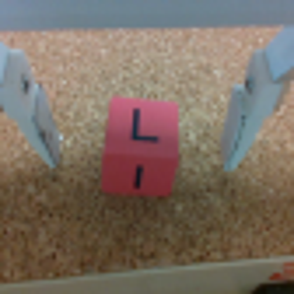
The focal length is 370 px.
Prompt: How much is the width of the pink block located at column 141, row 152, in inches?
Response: About 1.2 in.

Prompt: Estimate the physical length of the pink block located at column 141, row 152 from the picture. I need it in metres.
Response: About 0.047 m.

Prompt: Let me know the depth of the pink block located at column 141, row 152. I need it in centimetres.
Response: About 16.4 cm.

